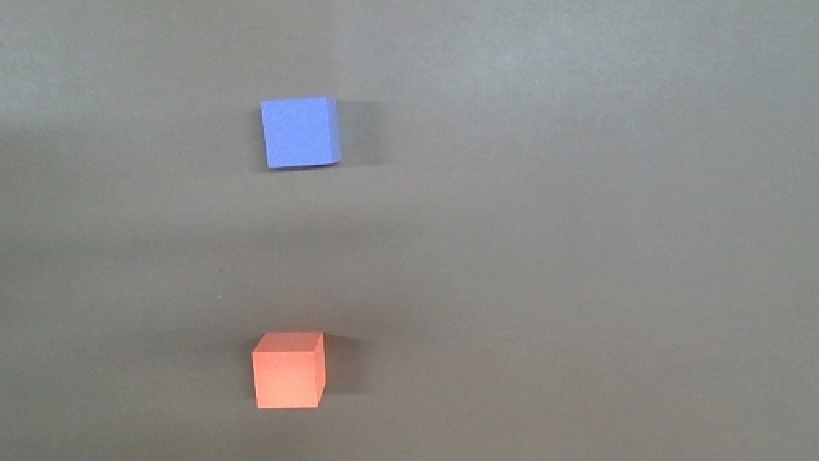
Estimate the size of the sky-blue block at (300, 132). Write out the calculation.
Actual size ≈ 6.8 cm
Edges: (264, 135), (338, 130)
Apparent size = √((338 − 264)² + (135 − 130)²) = 74 px
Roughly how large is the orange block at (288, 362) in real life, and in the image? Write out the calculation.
Actual size ≈ 7.6 cm
Edges: (288, 333), (290, 406)
Apparent size = √((290 − 288)² + (406 − 333)²) = 73 px
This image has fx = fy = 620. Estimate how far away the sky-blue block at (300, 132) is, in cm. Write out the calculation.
Distance from the camera = focal length × actual size / apparent size = 620 × 6.8 / 74 = 57.0 cm
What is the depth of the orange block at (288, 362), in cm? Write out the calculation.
Distance from the camera = focal length × actual size / apparent size = 620 × 7.6 / 73 = 64.5 cm
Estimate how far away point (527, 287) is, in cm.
65.3
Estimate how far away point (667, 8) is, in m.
0.586
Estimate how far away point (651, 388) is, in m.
0.678
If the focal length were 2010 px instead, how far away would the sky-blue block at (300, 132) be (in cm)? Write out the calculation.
Distance from the camera = focal length × actual size / apparent size = 2010 × 6.8 / 74 = 184.7 cm
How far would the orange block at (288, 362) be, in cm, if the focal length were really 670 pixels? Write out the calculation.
Distance from the camera = focal length × actual size / apparent size = 670 × 7.6 / 73 = 69.8 cm
